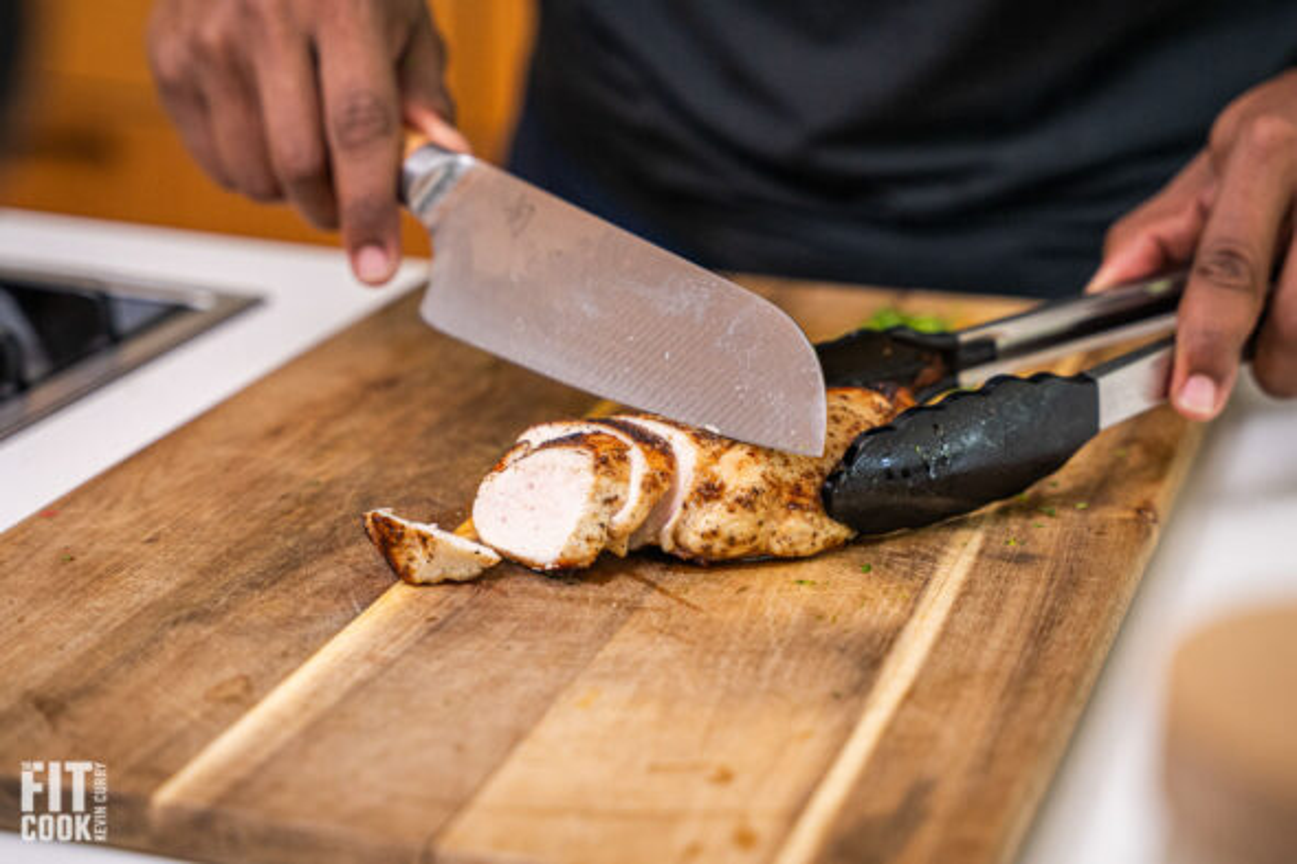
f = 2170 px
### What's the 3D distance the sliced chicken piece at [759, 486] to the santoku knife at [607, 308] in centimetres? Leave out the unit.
10.3

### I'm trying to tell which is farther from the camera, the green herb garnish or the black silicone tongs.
green herb garnish

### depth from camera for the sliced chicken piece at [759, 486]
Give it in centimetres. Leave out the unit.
76.8

